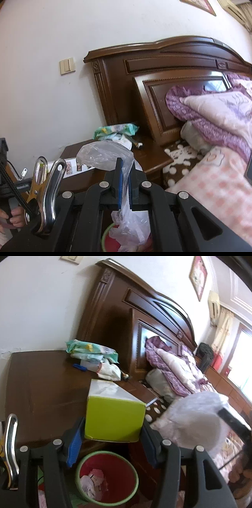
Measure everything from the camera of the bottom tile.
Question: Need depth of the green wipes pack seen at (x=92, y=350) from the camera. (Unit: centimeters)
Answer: 38.8 cm.

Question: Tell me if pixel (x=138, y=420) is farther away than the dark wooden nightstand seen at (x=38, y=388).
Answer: No.

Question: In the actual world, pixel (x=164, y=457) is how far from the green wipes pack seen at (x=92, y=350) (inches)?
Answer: 15.3 in.

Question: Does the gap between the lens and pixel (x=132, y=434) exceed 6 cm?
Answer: Yes.

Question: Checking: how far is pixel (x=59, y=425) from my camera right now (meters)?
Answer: 0.181 m.

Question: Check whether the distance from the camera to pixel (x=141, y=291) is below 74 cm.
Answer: Yes.

